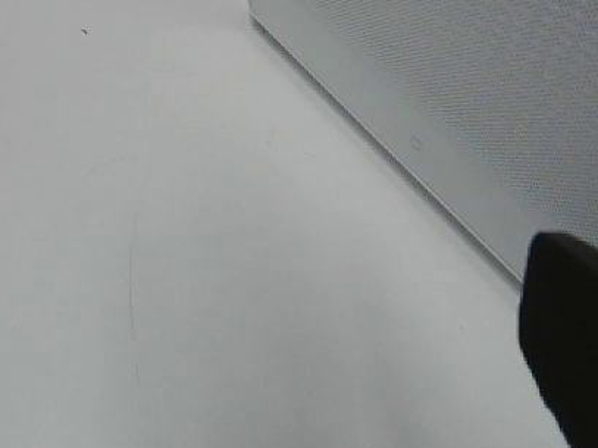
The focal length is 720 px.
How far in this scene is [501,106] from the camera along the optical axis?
35.4cm

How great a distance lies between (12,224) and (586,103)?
313 mm

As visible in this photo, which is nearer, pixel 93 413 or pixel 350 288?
pixel 93 413

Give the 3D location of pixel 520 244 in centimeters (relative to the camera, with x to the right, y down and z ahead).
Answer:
(11.6, 1.0, 39.6)

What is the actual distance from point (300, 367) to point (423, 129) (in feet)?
0.49

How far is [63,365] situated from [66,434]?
0.04 m

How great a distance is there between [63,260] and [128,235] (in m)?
0.04

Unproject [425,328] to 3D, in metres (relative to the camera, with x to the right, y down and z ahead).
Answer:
(0.067, 0.055, 0.405)

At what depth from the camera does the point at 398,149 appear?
0.45 meters

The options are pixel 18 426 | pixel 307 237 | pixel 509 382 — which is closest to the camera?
pixel 18 426

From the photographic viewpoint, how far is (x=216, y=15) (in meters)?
0.54

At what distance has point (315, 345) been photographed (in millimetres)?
394

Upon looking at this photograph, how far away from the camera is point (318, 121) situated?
0.48m

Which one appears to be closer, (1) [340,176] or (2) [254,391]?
(2) [254,391]

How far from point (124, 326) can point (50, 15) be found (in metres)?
0.27

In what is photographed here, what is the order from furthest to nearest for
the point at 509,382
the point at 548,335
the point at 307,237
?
the point at 307,237, the point at 509,382, the point at 548,335

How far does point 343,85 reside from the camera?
46.4 cm

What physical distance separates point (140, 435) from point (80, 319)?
0.236 feet

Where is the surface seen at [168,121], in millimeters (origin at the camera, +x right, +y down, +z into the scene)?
(-87, -68, 475)

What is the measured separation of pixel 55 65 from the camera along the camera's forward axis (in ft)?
1.63

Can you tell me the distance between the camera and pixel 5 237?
0.41 metres

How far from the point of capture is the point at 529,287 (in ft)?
0.41
